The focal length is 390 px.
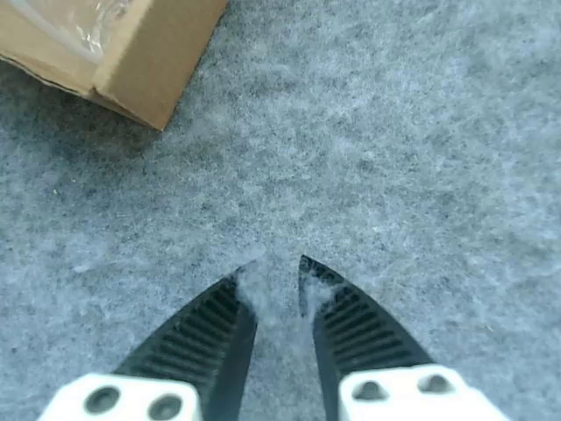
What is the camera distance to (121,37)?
0.348 feet

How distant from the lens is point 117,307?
14.3 cm

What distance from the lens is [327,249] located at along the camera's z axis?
13.4 cm

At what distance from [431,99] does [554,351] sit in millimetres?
88

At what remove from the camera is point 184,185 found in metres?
0.142

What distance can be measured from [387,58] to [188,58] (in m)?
0.068

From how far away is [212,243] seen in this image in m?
0.140

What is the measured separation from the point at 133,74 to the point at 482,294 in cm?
12.7

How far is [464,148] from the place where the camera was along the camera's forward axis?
0.130m

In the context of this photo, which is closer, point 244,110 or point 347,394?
point 347,394

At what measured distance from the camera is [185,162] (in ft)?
0.469

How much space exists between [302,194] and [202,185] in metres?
0.036

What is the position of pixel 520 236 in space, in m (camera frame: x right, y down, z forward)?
(0.076, 0.009, 0.125)

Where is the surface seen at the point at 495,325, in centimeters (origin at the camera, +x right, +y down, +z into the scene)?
(6.8, 3.7, 12.5)

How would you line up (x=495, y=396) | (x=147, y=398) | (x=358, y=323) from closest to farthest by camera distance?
(x=147, y=398) → (x=358, y=323) → (x=495, y=396)

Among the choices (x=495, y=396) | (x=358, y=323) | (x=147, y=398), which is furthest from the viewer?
(x=495, y=396)

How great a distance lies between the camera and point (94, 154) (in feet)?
0.486

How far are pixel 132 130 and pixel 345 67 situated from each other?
0.080 m

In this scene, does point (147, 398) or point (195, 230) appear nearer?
point (147, 398)

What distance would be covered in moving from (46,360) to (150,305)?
0.045m

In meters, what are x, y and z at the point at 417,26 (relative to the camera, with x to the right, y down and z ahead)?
(0.046, -0.061, 0.134)

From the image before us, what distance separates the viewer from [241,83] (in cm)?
14.2

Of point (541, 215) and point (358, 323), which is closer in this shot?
point (358, 323)
